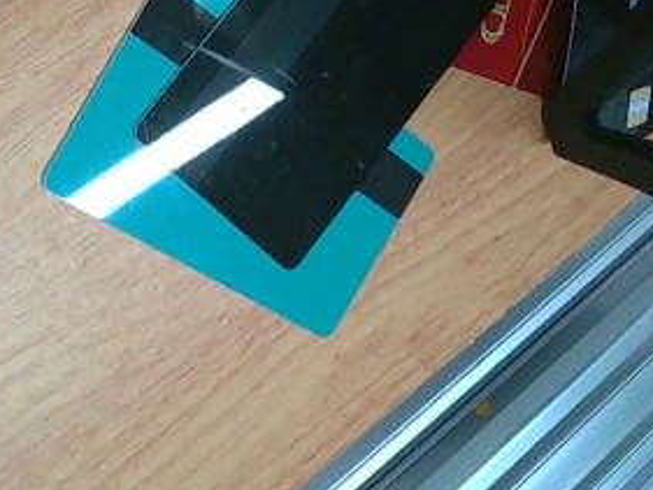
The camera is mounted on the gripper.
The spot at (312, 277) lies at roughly 21.6 centimetres from the camera.
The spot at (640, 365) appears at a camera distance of 30.6 centimetres.
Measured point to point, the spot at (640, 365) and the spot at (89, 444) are 19.0 centimetres apart.
